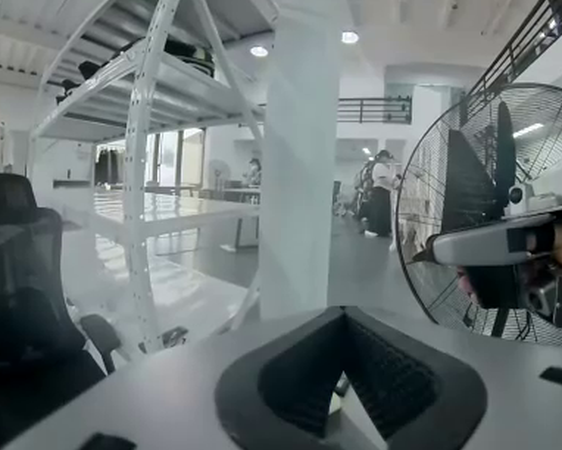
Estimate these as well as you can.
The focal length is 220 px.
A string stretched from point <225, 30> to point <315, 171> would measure 0.877 m.
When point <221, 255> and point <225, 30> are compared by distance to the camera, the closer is point <225, 30>.
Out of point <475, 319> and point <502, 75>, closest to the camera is point <475, 319>.
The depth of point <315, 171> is 0.744 m.
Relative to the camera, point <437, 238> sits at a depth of 0.145 m.
